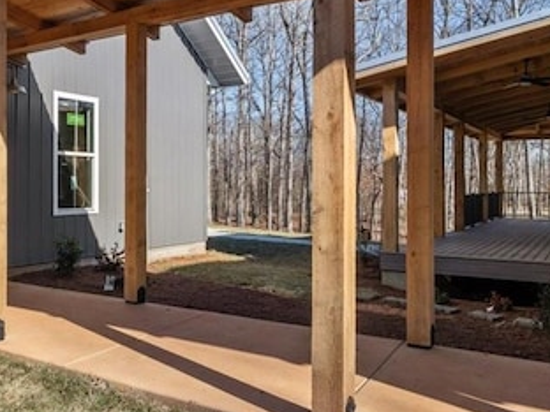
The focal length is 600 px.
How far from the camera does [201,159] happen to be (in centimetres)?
1134

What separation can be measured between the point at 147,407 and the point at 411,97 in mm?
2591

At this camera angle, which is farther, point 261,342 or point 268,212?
point 268,212

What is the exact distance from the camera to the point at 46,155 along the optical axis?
7.71 meters

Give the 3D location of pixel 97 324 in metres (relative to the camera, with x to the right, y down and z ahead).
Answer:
(-1.40, 0.94, 4.67)

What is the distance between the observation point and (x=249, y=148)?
22169 mm

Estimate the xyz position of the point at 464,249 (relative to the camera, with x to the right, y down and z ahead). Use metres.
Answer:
(2.41, 0.54, 8.43)

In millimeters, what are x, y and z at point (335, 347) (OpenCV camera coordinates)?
(257, 632, 2849)

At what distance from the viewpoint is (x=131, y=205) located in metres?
5.30

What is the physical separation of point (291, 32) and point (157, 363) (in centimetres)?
1859

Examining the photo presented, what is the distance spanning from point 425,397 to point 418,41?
2262 millimetres

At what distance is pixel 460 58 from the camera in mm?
7983

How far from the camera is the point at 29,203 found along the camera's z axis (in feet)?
24.3

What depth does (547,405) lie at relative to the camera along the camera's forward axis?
3376 millimetres

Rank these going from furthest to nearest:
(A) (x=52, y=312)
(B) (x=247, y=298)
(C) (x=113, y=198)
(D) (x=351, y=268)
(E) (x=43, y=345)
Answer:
(C) (x=113, y=198) → (B) (x=247, y=298) → (A) (x=52, y=312) → (E) (x=43, y=345) → (D) (x=351, y=268)

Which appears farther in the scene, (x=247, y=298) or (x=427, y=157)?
(x=247, y=298)

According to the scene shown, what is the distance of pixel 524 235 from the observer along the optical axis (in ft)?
36.2

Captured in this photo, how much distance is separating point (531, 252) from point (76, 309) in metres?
5.76

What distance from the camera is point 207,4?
487cm

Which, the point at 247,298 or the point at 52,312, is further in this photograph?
the point at 247,298

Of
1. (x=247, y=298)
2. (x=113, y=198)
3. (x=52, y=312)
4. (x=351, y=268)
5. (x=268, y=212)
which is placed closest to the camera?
(x=351, y=268)

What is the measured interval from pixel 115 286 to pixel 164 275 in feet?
4.80

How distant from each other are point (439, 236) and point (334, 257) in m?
7.55
